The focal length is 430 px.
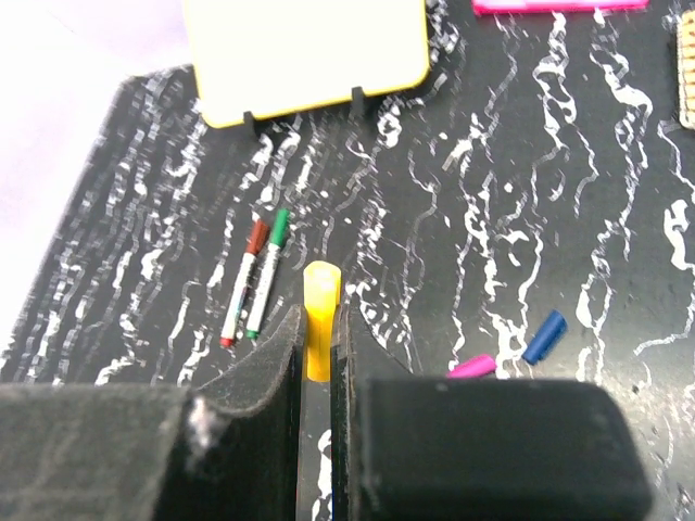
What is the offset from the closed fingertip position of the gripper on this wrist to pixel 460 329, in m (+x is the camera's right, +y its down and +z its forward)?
(0.099, 0.035, 0.195)

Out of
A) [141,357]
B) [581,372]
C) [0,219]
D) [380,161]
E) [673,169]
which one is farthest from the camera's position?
[0,219]

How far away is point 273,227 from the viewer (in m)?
0.477

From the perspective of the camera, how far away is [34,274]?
0.671 m

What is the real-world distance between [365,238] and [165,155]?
38.0 centimetres

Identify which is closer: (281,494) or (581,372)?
(281,494)

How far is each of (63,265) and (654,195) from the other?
73.8cm

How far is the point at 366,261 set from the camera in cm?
40.7

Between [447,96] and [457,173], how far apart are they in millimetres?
96

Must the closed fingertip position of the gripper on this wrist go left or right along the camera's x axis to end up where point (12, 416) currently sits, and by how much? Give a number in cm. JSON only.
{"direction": "left", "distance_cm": 1.7}

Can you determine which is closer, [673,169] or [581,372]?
[581,372]

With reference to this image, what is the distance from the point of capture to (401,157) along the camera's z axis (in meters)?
0.433

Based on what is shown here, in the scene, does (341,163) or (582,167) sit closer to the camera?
(582,167)

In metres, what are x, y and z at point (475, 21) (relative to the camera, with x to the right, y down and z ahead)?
(0.137, -0.263, 0.458)

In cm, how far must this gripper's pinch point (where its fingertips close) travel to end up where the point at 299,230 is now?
31.6

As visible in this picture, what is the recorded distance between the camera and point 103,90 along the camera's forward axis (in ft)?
2.536

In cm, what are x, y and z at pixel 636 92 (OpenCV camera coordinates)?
(23.9, -14.2, 35.0)

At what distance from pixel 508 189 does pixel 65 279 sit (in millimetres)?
620

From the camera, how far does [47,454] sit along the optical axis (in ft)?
0.100

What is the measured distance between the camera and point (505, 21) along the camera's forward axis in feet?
1.439

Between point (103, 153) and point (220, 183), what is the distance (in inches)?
12.31

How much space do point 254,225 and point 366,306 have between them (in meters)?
0.180

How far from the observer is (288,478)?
0.084 m

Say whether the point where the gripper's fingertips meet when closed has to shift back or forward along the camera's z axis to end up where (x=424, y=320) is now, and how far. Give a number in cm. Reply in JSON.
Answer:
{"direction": "forward", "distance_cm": 21.1}

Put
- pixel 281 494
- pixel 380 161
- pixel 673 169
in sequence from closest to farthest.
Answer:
pixel 281 494 → pixel 673 169 → pixel 380 161

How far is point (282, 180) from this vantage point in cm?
49.6

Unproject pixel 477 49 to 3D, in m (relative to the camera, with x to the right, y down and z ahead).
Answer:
(0.134, -0.224, 0.442)
